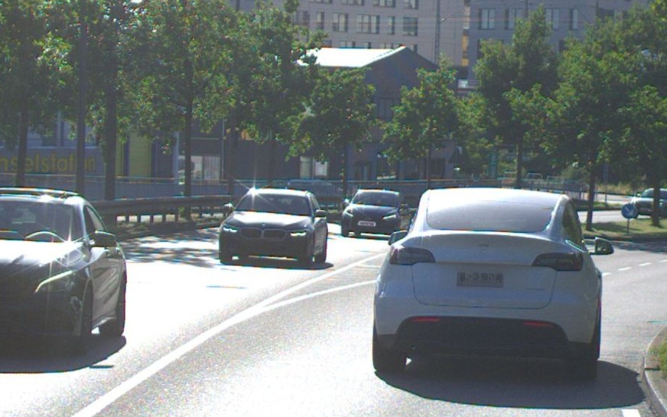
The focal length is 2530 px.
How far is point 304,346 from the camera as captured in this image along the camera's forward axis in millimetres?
25198

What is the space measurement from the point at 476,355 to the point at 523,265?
0.84 m

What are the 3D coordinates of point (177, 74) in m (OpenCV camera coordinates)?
(-3.92, -3.35, 64.01)

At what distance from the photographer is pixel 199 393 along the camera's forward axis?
62.8ft

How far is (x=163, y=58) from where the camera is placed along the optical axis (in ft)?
206

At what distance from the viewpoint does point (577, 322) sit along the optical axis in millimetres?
20194

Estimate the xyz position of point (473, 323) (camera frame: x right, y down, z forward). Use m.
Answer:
(1.12, 0.91, 20.17)

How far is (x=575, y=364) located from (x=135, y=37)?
43219 millimetres

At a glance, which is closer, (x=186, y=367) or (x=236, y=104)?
(x=186, y=367)

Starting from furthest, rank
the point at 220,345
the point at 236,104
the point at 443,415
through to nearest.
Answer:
the point at 236,104
the point at 220,345
the point at 443,415

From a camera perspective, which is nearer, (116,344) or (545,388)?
(545,388)

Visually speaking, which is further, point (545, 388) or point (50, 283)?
point (50, 283)

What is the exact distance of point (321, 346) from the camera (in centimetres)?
2528

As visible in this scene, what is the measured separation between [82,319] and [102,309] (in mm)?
203

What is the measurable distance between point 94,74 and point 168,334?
94.6ft

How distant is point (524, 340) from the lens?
20.1 meters

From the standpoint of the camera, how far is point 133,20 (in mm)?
62657

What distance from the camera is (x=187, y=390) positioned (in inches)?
756

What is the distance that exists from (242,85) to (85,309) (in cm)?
5678

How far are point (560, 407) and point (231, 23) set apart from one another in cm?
4844

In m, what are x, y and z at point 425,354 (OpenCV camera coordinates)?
(0.75, 1.17, 20.40)

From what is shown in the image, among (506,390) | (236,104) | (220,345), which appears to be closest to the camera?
(506,390)

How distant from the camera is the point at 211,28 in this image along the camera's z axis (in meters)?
67.5
